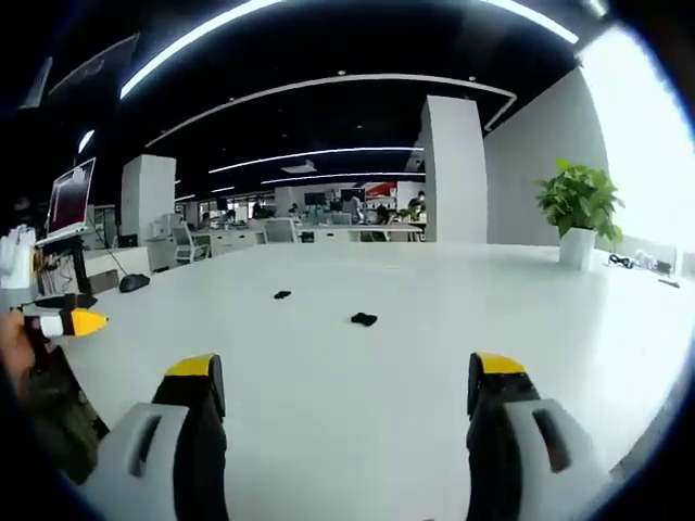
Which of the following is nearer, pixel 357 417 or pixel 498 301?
pixel 357 417

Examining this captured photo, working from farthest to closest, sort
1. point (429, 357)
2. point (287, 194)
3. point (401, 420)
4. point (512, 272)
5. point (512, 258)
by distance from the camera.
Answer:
1. point (287, 194)
2. point (512, 258)
3. point (512, 272)
4. point (429, 357)
5. point (401, 420)

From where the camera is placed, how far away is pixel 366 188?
16.115ft

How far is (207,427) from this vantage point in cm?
5.3

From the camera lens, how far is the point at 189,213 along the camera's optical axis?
4859 millimetres

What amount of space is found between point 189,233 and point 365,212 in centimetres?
349.0

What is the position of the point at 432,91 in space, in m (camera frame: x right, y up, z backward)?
(1.181, 2.303, -2.355)

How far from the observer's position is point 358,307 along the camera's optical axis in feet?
1.121

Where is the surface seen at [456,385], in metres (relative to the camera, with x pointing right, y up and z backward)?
(0.093, -0.107, -0.157)

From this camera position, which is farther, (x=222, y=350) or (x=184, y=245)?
(x=184, y=245)

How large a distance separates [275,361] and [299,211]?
4.908 m

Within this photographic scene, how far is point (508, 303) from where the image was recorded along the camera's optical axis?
31.4cm

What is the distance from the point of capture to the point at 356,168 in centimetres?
481.7

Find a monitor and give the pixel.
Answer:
[71, 198]

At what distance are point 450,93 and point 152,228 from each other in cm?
575.3

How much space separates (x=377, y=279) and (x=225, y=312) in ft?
1.035

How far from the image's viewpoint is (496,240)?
301.7cm

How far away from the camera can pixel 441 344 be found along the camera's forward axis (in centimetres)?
22.6
